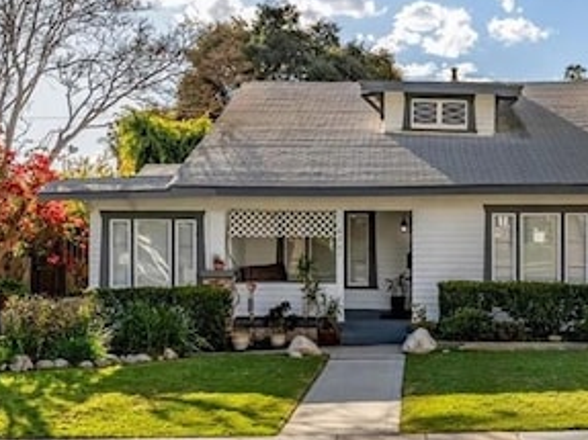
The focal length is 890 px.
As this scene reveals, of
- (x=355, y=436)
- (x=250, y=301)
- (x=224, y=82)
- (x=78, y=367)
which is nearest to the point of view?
(x=355, y=436)

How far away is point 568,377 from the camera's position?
10.5 m

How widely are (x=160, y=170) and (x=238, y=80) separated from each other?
17.3 meters

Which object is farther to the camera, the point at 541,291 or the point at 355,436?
the point at 541,291

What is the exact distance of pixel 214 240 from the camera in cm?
1647

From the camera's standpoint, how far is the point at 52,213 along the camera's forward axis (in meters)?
18.7

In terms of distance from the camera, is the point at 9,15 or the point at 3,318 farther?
the point at 9,15

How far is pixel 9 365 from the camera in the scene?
12.7 meters

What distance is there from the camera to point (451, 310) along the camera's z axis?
48.9 feet

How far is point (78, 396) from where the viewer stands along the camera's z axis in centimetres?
1047

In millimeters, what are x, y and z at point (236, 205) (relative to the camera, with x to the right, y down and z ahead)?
(-1003, -258, 16446)

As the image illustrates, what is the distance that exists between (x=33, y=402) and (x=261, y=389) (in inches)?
95.6

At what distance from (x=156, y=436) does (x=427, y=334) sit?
6.39 metres

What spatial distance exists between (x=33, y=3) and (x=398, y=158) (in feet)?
24.6

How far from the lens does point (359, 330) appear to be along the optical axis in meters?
15.7

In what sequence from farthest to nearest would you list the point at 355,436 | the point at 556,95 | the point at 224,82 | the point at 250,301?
the point at 224,82, the point at 556,95, the point at 250,301, the point at 355,436

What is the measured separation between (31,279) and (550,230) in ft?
39.7

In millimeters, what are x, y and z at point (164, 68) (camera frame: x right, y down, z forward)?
(-2797, -3353, 20407)

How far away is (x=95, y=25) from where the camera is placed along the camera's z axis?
18.9 meters

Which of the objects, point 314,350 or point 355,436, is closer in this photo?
point 355,436

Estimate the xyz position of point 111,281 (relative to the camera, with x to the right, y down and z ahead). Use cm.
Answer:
(-324, 111, 1683)

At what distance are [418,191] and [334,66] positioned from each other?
22.4 m

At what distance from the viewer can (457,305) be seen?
1488 cm
